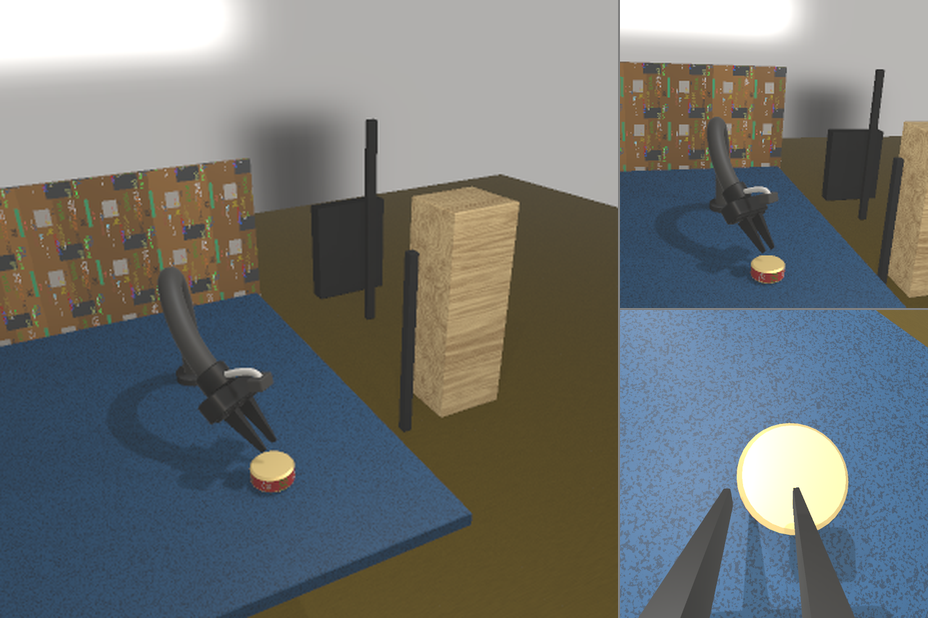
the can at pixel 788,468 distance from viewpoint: 0.147 meters
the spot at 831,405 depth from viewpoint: 0.205 meters
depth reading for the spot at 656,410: 0.182 meters
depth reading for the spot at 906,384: 0.223 meters
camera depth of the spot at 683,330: 0.207 meters
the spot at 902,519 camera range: 0.184 meters
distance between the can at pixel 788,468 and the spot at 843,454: 0.075 meters
